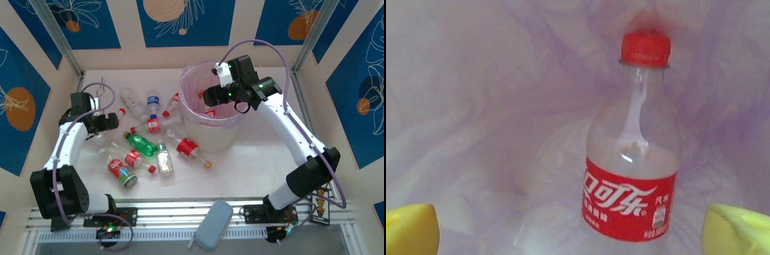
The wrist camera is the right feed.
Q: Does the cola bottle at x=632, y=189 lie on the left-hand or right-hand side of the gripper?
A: Right.
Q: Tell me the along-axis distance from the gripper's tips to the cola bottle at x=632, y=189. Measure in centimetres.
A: 10.8 centimetres.
